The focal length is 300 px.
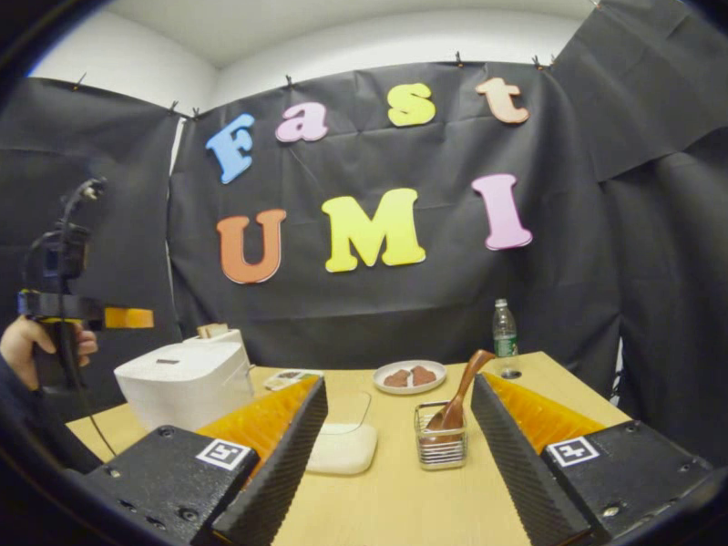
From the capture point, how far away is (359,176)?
104.4 cm

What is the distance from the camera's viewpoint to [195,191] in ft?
3.676

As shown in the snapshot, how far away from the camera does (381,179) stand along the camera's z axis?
3.393ft

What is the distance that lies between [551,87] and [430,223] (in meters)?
0.991

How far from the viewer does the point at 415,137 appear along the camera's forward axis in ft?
3.297

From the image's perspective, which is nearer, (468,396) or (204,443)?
(204,443)

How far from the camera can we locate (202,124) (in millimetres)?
1148

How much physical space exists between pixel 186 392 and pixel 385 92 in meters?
1.349

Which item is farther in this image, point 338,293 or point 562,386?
point 338,293

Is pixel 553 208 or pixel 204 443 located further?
pixel 553 208

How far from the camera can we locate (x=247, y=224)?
1.084 meters

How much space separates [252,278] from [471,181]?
908 millimetres

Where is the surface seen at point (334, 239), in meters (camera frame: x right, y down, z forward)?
(-0.107, -0.137, 1.046)

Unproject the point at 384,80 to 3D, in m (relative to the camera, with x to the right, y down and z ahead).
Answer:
(0.061, -0.978, 1.041)

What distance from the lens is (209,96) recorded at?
62.51 inches

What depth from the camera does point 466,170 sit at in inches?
37.48

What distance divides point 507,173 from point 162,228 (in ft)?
4.762

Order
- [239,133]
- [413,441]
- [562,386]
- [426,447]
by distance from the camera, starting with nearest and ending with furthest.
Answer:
[426,447]
[413,441]
[562,386]
[239,133]

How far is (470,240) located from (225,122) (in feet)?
4.204

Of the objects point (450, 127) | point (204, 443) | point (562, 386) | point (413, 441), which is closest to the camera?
point (204, 443)

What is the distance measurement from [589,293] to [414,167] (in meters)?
0.841

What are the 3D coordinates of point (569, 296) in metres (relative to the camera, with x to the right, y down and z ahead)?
(0.711, 0.100, 0.833)

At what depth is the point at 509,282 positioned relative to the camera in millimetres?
892
